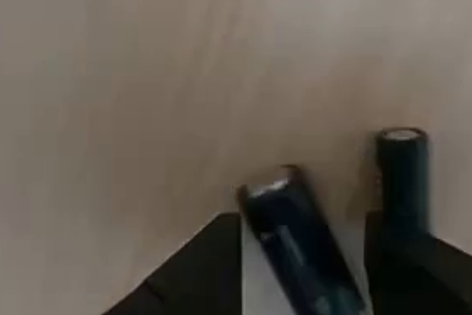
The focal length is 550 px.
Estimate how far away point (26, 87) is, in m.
0.099
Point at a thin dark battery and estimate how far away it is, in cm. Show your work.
Location: (278, 204)
Edges: (286, 293), (345, 265)
Apparent size = sqrt((345 - 286)**2 + (293 - 265)**2) = 65 px
Physical size ~ 1.3 cm
Distance from the camera = focal length * physical size / apparent size = 550 * 1.3 / 65 = 11.0 cm
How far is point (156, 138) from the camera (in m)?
0.105
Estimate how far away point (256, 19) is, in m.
0.101
